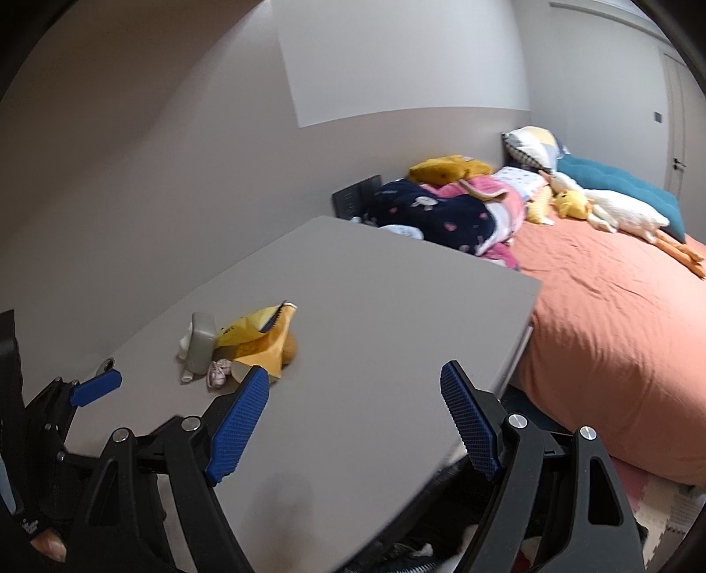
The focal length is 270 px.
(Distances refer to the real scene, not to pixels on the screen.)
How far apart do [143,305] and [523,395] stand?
1105 mm

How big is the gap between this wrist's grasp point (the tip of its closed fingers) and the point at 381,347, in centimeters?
16.6

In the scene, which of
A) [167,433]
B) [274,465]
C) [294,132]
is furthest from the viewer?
[294,132]

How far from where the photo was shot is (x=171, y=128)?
31.3cm

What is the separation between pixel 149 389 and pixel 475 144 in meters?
1.44

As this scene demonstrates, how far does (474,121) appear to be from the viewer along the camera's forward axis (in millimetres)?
974

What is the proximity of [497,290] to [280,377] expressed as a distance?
289mm

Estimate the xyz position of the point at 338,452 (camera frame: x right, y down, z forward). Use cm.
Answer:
(-1.5, 13.5, 20.7)

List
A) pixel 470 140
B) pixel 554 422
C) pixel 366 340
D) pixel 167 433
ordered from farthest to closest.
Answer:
1. pixel 470 140
2. pixel 554 422
3. pixel 366 340
4. pixel 167 433

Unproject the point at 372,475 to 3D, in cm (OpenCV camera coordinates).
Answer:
(1.4, 14.5, 18.7)

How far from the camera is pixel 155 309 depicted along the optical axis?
41.9 centimetres

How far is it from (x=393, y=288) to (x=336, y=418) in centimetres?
19.5

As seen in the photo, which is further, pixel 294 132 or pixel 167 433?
pixel 294 132

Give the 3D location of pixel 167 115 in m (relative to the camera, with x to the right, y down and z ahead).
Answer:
(-0.319, -0.309, 0.295)

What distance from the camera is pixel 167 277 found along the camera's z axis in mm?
419

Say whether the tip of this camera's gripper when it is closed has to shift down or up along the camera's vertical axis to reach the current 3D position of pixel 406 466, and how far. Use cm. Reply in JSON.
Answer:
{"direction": "down", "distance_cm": 10.1}

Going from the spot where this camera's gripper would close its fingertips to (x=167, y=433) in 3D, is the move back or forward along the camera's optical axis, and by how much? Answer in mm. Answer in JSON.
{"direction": "back", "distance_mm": 67}

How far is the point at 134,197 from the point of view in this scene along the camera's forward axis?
1.047 feet

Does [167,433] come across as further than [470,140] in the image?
No

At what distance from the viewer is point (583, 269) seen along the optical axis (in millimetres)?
703

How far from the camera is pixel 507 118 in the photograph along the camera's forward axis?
126.8 centimetres

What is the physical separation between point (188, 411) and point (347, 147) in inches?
25.01

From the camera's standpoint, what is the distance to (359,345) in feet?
0.98

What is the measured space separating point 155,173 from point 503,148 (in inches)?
69.88

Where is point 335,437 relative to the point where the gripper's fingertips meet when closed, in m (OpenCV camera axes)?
(-0.019, 0.089, 0.090)

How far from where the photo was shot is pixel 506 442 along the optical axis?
6.8 centimetres

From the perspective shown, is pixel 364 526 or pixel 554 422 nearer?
pixel 364 526
